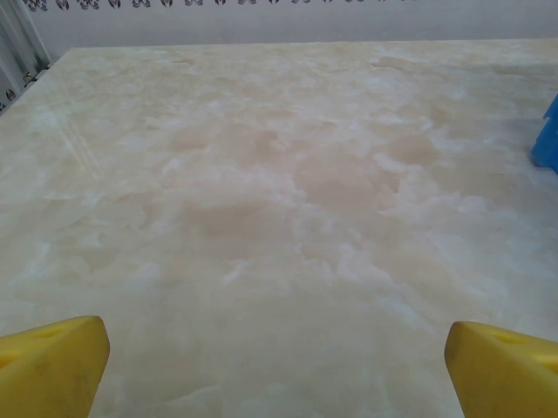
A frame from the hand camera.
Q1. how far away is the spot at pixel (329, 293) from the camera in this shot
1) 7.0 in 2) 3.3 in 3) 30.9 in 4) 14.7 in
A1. 1)

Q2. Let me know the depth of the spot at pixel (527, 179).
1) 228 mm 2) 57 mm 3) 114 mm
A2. 1)

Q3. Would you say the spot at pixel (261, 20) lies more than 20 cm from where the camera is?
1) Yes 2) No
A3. 1)

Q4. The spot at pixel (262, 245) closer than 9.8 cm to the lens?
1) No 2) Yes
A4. 1)

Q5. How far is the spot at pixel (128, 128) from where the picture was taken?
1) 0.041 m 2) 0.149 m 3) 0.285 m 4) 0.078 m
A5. 3)

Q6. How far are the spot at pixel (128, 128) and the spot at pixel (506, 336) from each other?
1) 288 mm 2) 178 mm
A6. 1)

